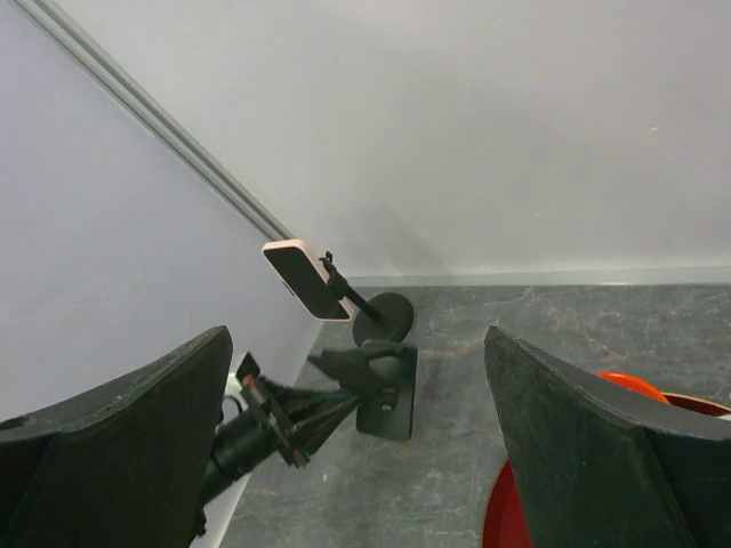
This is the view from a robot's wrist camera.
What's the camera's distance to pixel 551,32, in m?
0.377m
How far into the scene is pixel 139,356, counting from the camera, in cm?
66.5cm
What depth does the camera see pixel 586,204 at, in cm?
51.3cm
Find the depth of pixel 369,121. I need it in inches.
21.3in
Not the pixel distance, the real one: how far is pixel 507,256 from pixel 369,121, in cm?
27.9cm
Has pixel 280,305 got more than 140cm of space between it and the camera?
No
